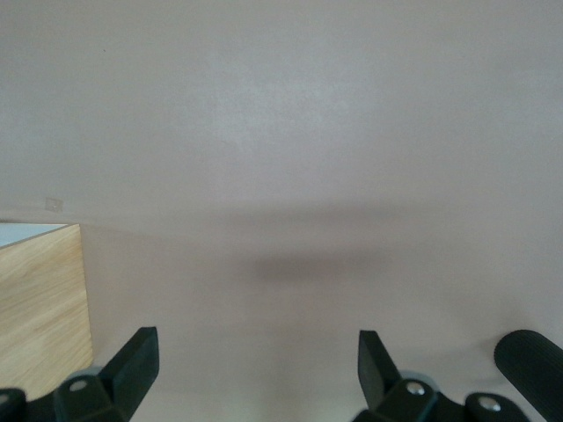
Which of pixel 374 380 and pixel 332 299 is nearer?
pixel 374 380

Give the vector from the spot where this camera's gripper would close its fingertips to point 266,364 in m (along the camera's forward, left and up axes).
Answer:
(0.431, 0.020, -0.207)

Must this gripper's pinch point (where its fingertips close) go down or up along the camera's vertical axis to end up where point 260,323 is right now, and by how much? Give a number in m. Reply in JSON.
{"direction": "down", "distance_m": 0.131}

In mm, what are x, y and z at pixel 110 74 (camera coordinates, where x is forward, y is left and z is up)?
(515, 264, 211)

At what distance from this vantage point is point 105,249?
0.564 m

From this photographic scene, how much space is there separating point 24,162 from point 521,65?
0.782 metres

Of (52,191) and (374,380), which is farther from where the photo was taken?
(52,191)

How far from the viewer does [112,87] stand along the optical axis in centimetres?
51.8

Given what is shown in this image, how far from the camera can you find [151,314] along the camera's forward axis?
0.583 m

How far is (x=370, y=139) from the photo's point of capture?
0.522 m

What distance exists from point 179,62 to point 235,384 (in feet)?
1.790

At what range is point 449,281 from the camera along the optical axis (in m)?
0.559

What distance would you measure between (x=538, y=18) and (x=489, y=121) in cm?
15.3

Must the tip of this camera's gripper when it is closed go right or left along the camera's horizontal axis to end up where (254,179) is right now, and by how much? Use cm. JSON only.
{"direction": "left", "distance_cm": 3.5}

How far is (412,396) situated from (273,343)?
0.514 metres

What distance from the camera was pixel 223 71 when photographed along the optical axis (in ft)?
1.673

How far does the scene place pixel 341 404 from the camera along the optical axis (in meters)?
0.607

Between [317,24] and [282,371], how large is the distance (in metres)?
0.567

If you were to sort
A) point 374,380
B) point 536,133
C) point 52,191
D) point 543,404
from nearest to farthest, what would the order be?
point 374,380
point 543,404
point 536,133
point 52,191

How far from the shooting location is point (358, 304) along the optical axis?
1.869 ft

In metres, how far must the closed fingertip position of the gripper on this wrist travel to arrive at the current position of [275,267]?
0.399

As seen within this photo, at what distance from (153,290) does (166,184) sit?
0.184 meters

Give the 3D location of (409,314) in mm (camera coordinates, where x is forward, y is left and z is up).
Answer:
(571, -212, -172)

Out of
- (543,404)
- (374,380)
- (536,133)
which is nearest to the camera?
(374,380)

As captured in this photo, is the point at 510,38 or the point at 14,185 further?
the point at 14,185

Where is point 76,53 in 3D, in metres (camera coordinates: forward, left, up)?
(0.511, 0.315, 0.242)

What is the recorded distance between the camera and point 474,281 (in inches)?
21.96
